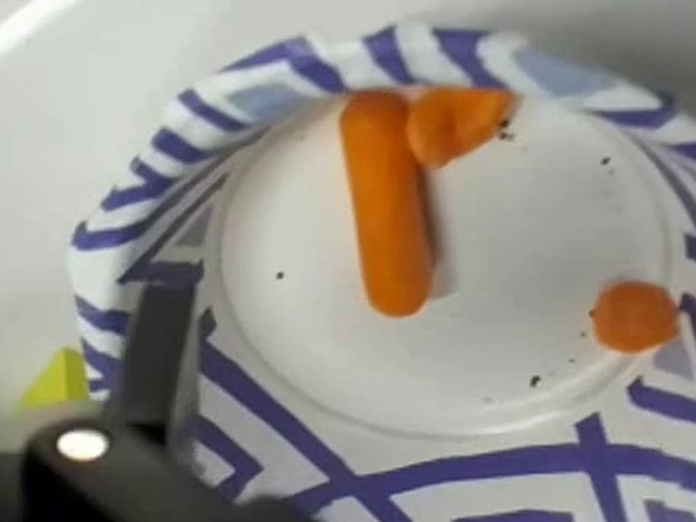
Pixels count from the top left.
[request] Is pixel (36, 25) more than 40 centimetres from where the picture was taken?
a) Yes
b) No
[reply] b
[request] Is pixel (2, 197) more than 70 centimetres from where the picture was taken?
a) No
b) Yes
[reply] a
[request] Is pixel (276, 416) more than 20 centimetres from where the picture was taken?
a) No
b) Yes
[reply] b
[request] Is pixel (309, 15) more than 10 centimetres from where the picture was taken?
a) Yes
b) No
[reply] a
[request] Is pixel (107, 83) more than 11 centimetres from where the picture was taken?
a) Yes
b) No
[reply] a
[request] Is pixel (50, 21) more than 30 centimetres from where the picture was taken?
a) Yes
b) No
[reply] b
